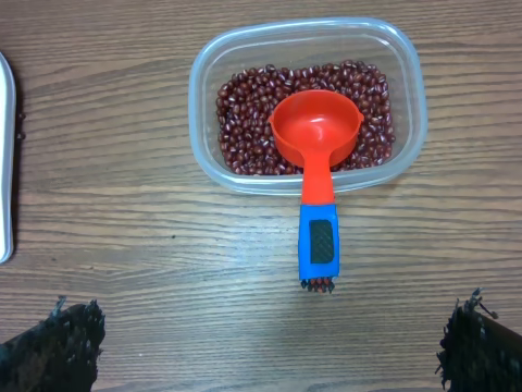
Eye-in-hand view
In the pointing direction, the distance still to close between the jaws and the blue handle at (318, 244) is 98mm.
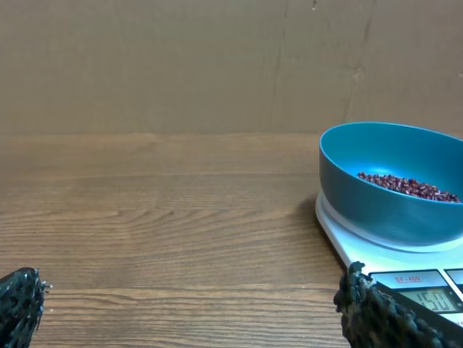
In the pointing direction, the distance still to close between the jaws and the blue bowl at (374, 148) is 292mm.
